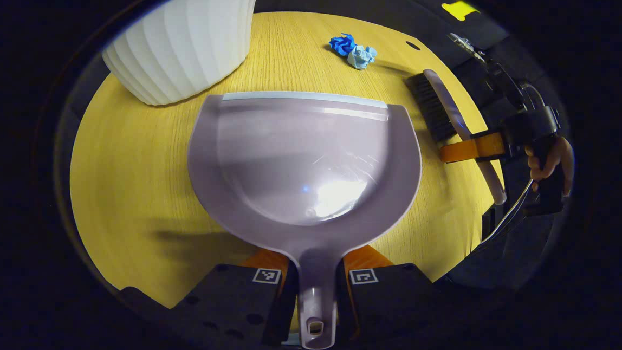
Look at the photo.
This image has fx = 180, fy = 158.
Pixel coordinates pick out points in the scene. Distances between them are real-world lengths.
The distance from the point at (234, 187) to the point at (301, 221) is 6 centimetres.
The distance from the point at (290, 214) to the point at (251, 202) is 3 centimetres.
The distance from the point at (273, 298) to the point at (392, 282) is 5 centimetres.
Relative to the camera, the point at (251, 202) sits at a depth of 13 centimetres.
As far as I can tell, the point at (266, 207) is 13 centimetres from the camera.
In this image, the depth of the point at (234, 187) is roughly 13 centimetres.
